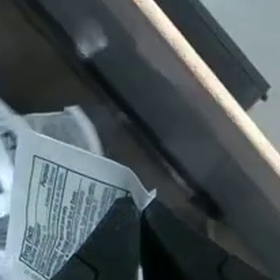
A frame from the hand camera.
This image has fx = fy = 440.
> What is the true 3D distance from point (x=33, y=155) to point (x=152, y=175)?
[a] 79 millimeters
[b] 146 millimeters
a
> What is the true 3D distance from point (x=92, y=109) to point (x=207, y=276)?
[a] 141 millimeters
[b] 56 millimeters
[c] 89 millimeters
a
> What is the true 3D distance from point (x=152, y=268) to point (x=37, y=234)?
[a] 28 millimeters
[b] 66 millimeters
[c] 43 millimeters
b
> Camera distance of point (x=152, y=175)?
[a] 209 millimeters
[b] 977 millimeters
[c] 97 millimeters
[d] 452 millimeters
a
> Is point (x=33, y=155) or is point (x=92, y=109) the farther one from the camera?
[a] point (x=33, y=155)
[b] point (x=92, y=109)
b
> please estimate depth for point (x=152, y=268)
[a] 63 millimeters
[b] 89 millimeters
b
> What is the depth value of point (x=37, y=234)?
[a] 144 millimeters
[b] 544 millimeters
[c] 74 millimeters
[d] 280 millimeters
a
